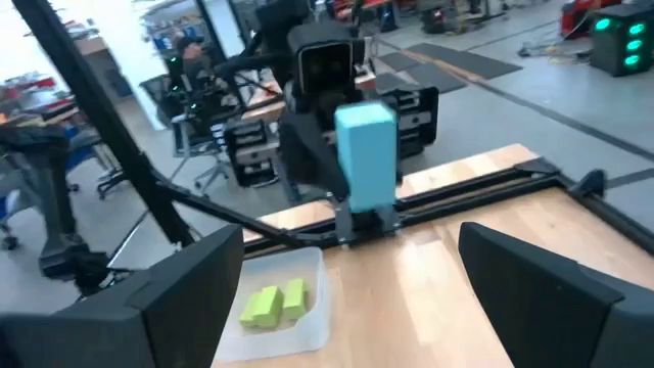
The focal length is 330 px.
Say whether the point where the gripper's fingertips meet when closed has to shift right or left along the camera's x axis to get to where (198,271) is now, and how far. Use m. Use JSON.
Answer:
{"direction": "left", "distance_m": 0.039}

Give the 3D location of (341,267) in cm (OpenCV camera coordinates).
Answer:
(2.9, 16.0, 60.2)

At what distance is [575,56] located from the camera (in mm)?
3359

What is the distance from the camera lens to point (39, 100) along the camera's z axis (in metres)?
3.672

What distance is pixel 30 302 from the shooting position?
2.414 meters

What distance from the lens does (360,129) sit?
0.193 meters

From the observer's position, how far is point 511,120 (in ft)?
8.679

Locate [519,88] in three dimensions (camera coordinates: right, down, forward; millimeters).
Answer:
(1867, -883, 3133)

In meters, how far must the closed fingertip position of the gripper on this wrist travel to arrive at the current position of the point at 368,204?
0.113

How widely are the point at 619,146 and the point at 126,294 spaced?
266.4cm

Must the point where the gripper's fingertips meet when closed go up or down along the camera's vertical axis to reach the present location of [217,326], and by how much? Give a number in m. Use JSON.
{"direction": "down", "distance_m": 0.020}

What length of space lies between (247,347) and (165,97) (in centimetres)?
205.1

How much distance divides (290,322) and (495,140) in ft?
7.912

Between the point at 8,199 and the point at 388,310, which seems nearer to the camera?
the point at 388,310

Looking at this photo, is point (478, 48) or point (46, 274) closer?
point (46, 274)

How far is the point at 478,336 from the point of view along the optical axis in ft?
1.376

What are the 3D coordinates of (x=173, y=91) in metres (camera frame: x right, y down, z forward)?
(-0.928, -0.539, 1.984)

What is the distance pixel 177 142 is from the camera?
7.729ft

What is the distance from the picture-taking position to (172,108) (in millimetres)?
2166

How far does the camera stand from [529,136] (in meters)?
2.366

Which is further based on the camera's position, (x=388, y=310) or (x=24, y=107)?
(x=24, y=107)

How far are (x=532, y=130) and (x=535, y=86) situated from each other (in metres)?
0.945

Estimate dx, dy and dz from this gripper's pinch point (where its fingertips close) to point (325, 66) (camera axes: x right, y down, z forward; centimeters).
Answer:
(-1.1, -11.2, 16.3)

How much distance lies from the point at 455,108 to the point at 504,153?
2620mm

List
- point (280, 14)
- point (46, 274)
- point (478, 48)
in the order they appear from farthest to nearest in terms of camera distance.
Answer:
point (478, 48), point (46, 274), point (280, 14)

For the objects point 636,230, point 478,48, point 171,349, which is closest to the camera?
point 171,349

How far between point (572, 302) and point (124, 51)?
5704 millimetres
